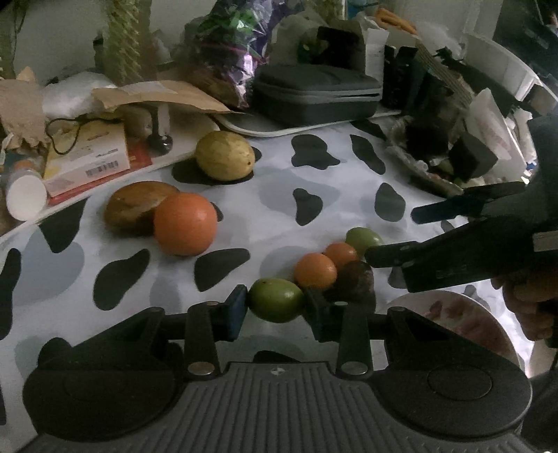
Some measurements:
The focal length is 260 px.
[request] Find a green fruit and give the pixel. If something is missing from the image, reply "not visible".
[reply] [276, 305]
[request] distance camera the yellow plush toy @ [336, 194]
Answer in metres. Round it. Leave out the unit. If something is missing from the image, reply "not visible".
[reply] not visible
